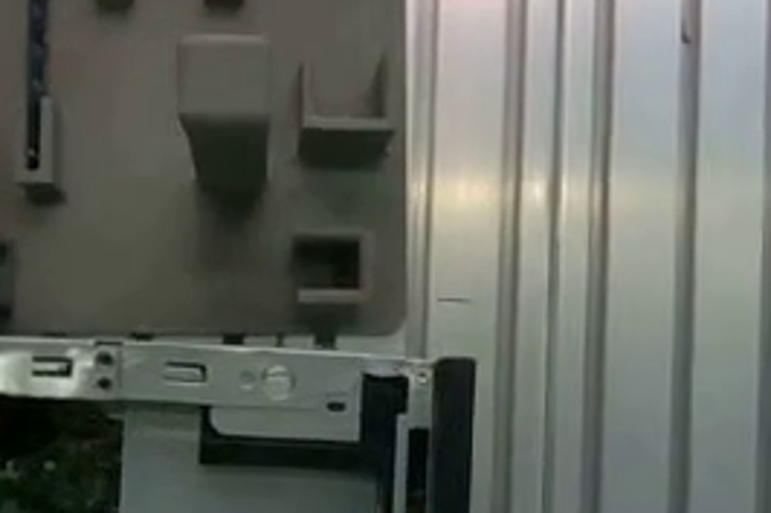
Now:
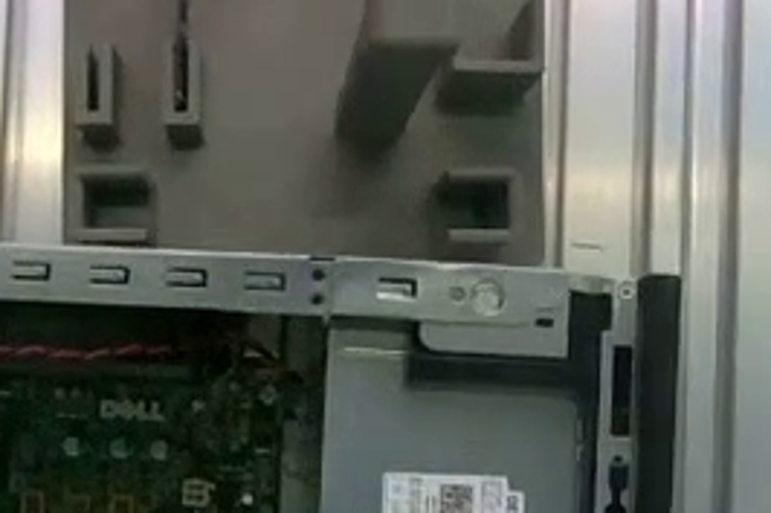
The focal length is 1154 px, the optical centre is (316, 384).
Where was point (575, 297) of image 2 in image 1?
[369, 380]
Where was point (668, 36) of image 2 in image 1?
[535, 85]
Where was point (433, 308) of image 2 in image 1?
[222, 392]
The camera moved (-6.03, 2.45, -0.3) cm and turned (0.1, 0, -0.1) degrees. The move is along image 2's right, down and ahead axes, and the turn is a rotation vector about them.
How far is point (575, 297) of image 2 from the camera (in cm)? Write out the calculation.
Match in image 1: (369, 380)
Lens distortion: small
With the camera's turn undone = (369, 380) rotated by (-0.1, 0, 0.1) degrees = (369, 382)
Disparity in x = 369 − 575 = -206 px
Pixels from centre = 369 − 316 = 53 px
Depth = (focal length × move right − pixels from centre × move ahead) / disparity = (1154 × (-6.03) − 53 × (-0.3)) / (-206) = (-6958.62 − (-15.9)) / (-206) = -6942.72 / (-206) = 33.7 cm
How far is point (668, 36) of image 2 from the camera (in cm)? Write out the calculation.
Match in image 1: (535, 85)
Lens distortion: small
With the camera's turn undone = (535, 85) rotated by (-0.1, 0, 0.1) degrees = (535, 88)
Disparity in x = 535 − 668 = -133 px
Pixels from centre = 535 − 316 = 219 px
Depth = (focal length × move right − pixels from centre × move ahead) / disparity = (1154 × (-6.03) − 219 × (-0.3)) / (-133) = (-6958.62 − (-65.7)) / (-133) = -6892.92 / (-133) = 51.8 cm
